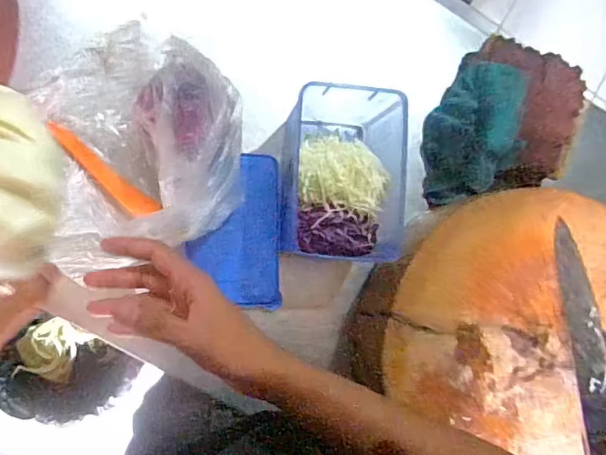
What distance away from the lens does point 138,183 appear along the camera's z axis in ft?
1.909

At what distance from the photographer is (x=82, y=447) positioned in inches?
53.14

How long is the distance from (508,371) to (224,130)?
433 millimetres

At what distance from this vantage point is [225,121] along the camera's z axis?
1.778ft

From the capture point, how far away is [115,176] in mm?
566

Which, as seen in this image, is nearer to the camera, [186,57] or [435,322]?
[186,57]

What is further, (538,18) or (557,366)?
(538,18)

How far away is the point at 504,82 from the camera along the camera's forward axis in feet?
2.116

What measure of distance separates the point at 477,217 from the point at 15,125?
479 mm

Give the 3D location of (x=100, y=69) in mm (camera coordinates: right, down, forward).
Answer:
(-247, -190, 586)

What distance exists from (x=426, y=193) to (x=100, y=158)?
0.416m

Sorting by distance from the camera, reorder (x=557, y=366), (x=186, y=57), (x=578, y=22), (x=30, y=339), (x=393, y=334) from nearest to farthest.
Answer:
1. (x=186, y=57)
2. (x=393, y=334)
3. (x=557, y=366)
4. (x=30, y=339)
5. (x=578, y=22)

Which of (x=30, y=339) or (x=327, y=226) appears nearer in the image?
(x=327, y=226)

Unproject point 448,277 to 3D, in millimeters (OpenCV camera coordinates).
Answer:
(161, 59, 594)

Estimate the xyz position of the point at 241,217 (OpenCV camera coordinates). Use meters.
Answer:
(-0.078, -0.011, 0.610)

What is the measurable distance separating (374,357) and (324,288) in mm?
112

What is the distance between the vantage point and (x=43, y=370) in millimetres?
1076

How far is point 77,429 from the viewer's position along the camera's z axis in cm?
134.9

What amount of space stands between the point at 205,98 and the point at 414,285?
306 mm

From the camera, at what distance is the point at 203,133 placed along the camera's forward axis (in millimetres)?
516

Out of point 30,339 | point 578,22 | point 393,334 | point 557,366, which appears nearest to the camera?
point 393,334

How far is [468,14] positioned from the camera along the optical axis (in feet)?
5.581

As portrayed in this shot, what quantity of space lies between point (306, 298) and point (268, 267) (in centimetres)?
6.9
